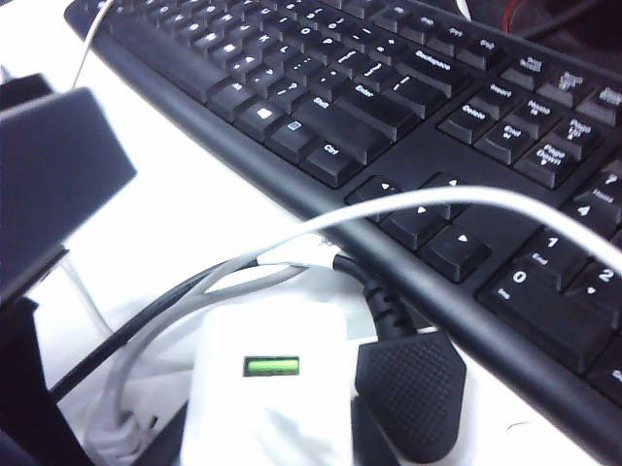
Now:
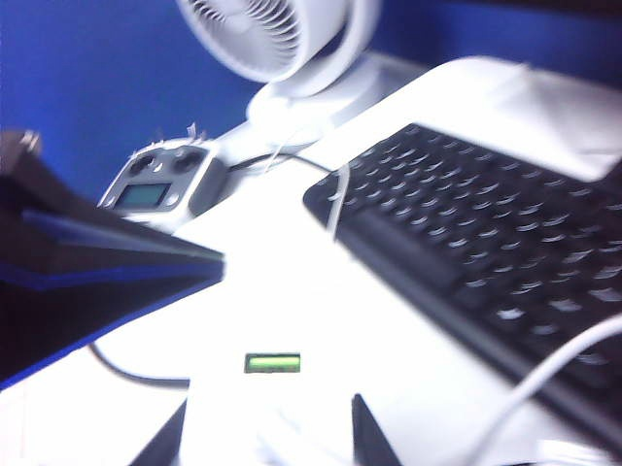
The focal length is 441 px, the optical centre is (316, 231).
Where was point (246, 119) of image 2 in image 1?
out of view
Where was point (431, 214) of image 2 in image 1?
[205, 20]
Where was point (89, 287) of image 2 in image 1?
out of view
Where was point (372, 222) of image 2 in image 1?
[138, 29]
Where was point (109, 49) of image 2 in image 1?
out of view
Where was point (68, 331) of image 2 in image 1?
moved
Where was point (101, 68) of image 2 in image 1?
out of view
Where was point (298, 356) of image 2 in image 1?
moved
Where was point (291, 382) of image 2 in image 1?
moved
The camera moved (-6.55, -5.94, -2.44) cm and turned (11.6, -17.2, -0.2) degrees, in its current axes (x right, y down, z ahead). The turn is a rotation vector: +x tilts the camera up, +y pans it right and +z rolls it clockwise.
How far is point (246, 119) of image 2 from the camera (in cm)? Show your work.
Same point in image 1: out of view, so can't triangulate
Depth ≈ 73.4 cm
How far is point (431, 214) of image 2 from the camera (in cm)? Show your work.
Same point in image 1: (205, 20)
Lens distortion: small
Corrected for the turn = (205, 20) rotated by (-11.6, 17.2, 0.2) degrees = (344, 126)
Disparity in y = 126 - 214 = -88 px
Pixels from centre = 126 - 231 = -105 px
Depth = (focal length * move down - pixels from centre * move ahead) / disparity = (441 * (-5.94) - (-105) * (-2.44)) / (-88) = (-2619.54 - 256.2) / (-88) = -2875.74 / (-88) = 32.7 cm
